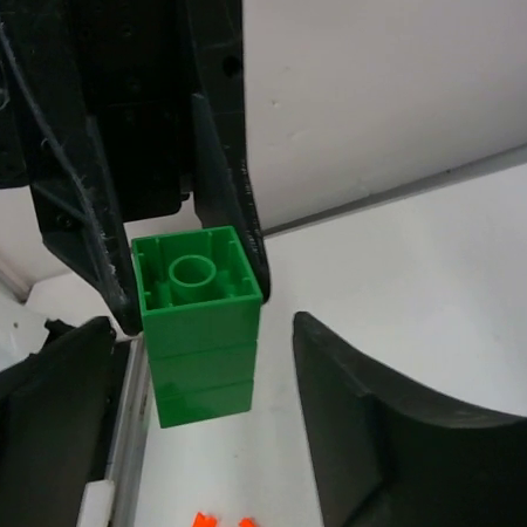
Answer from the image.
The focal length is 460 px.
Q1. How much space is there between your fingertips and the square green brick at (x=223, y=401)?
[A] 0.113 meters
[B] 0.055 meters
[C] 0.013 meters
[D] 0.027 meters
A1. [D]

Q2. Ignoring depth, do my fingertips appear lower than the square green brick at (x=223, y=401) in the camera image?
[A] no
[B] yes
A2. [A]

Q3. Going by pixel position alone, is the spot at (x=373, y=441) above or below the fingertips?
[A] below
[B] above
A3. [A]

